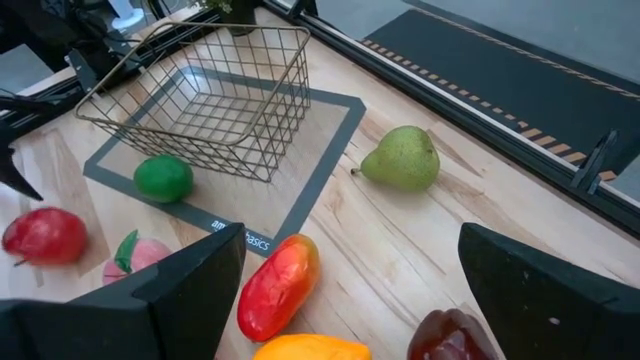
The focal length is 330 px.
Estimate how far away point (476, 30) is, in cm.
191.6
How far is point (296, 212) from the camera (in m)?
0.43
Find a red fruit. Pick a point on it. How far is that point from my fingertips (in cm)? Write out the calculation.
Where the fingertips would meet: at (355, 237), depth ≈ 10.9 cm
Red fruit: at (45, 235), depth ≈ 38.6 cm
Ahead = object depth - fingertip depth = 38.6 - 10.9 = 27.7 cm
Right of the fingertips ≈ -34.3 cm
Down from the fingertips ≈ 4.5 cm
Distance = sqrt(ahead^2 + right^2 + down^2) = sqrt(27.7^2 + (-34.3)^2 + 4.5^2) = 44.3 cm
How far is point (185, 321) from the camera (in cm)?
6.9
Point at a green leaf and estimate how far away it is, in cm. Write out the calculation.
Pixel: (125, 249)
Opposite edges: (122, 270), (128, 235)
Apparent size = sqrt((128 - 122)^2 + (270 - 235)^2) = 36 px
Real size ≈ 3.7 cm
Depth = focal length * real size / apparent size = 330 * 3.7 / 36 = 33.9 cm
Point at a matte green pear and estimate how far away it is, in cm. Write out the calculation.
Pixel: (401, 165)
Opposite edges: (376, 148), (439, 167)
Apparent size = sqrt((439 - 376)^2 + (167 - 148)^2) = 66 px
Real size ≈ 7.7 cm
Depth = focal length * real size / apparent size = 330 * 7.7 / 66 = 38.5 cm
